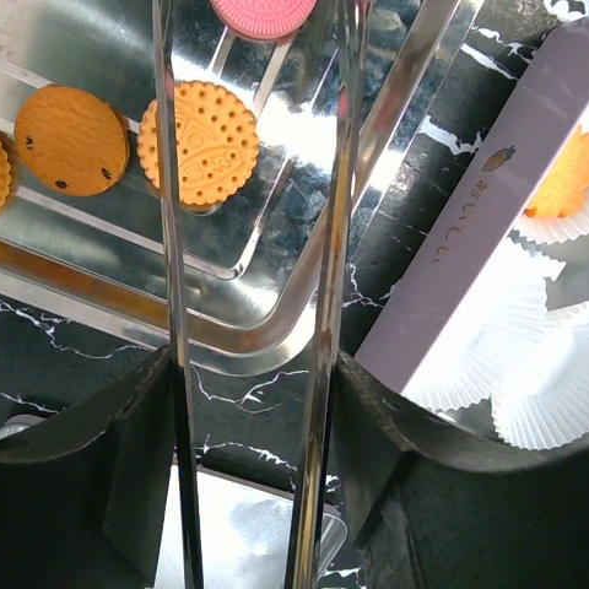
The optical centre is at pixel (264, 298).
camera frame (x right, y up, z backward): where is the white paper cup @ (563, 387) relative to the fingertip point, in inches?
[6.3, -1.1, -4.0]

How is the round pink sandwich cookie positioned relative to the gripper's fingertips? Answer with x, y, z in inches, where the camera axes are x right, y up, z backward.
[-0.1, 5.0, -1.3]

